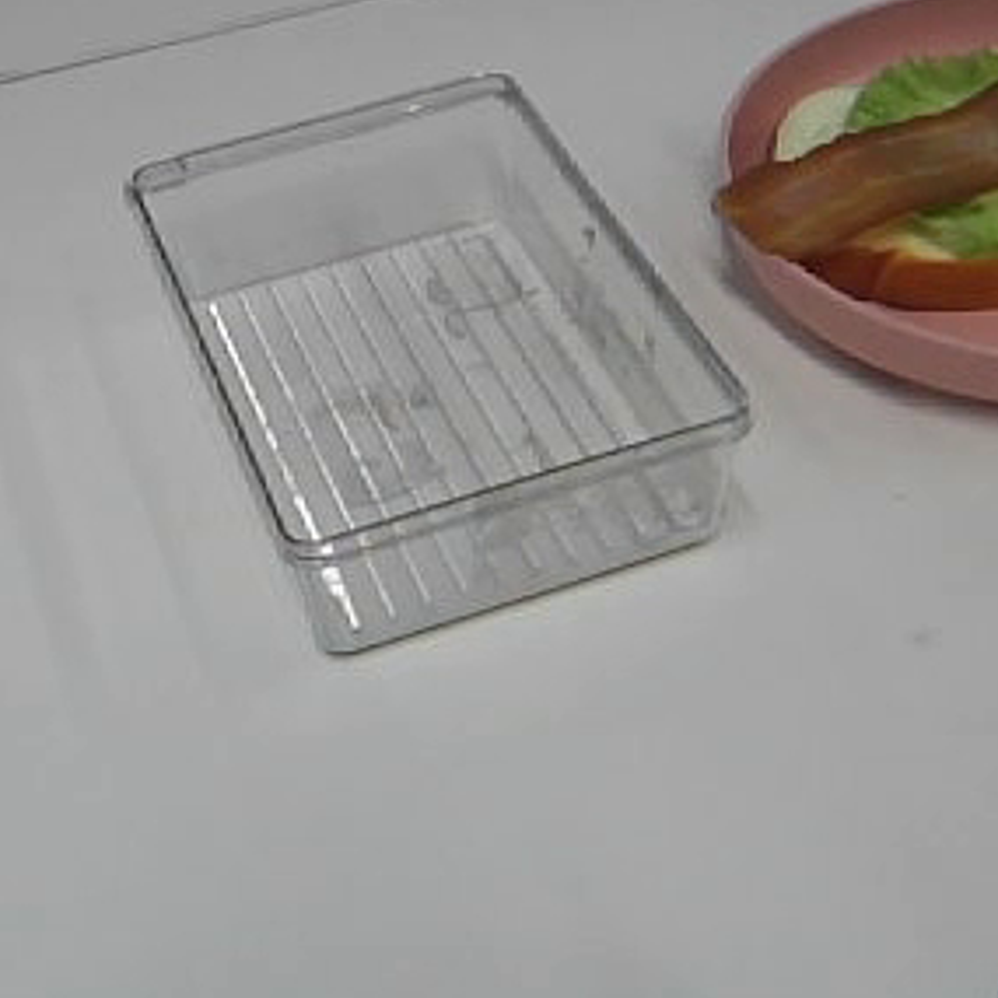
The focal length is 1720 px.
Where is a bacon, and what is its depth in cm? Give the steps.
Pixel: (870, 176)
Edge pixels: (889, 126), (918, 209)
Size in pixels = √((918 - 889)² + (209 - 126)²) = 88 px
Real size ≈ 2.9 cm
Depth = focal length · real size / size in pixels = 1720 · 2.9 / 88 = 56.7 cm
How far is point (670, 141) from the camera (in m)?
0.63
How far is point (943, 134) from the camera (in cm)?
54.2
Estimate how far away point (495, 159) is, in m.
0.58
